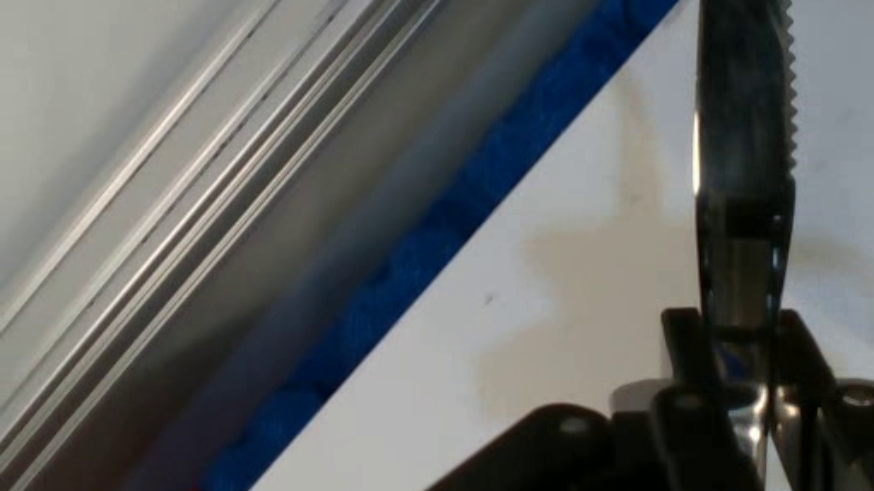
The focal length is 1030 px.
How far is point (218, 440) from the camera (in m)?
0.737
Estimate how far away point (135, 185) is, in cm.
53.5
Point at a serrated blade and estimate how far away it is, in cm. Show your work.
Pixel: (743, 178)
Endpoints: (696, 125), (792, 125)
Size in the image = 792 - 696 = 96 px
Real size: about 1.5 cm
Depth = focal length * real size / size in the image = 1030 * 1.5 / 96 = 16.1 cm
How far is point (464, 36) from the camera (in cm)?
60.9
